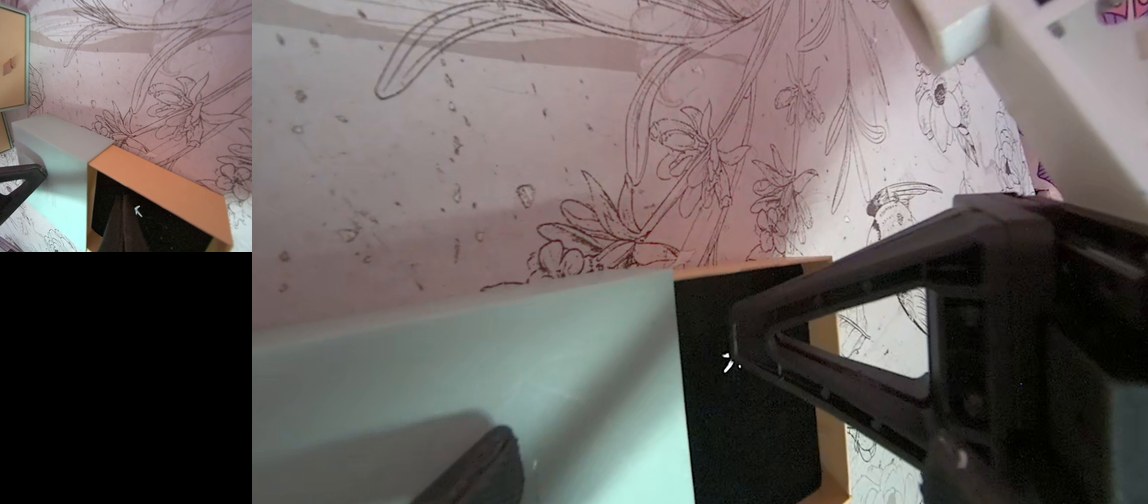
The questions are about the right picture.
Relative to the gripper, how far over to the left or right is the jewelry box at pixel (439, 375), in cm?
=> left by 5.5cm
